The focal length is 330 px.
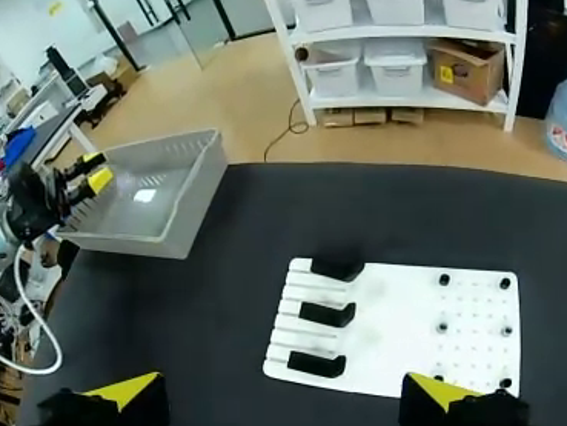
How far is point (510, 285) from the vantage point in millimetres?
314

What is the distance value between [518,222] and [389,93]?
1.41 m

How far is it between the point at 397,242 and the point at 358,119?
4.898 feet

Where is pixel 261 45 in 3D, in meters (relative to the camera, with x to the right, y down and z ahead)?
(-0.228, -1.735, 3.024)

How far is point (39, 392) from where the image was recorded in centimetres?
41.2

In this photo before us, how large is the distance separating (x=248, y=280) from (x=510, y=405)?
399 millimetres

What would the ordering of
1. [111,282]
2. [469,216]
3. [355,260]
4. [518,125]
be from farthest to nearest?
[518,125]
[111,282]
[469,216]
[355,260]

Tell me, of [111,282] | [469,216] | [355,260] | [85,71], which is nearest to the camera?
[355,260]

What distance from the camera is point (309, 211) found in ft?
1.58

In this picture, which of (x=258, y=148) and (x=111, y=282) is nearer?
(x=111, y=282)

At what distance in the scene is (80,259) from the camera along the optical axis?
588 mm

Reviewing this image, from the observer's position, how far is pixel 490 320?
0.979 feet

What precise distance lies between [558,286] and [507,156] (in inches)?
54.32

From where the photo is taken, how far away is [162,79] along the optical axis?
3324 millimetres

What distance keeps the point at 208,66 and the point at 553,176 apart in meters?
3.09

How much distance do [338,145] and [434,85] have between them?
2.098ft

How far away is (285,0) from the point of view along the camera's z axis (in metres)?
1.43

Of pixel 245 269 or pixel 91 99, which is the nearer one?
pixel 245 269

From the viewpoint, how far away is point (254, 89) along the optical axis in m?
2.41

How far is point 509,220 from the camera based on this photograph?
1.218 feet

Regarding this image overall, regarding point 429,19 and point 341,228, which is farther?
point 429,19

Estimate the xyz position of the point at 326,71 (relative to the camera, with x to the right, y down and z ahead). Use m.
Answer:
(0.217, -0.756, 1.598)

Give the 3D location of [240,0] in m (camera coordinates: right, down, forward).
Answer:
(-0.488, -2.403, 3.055)
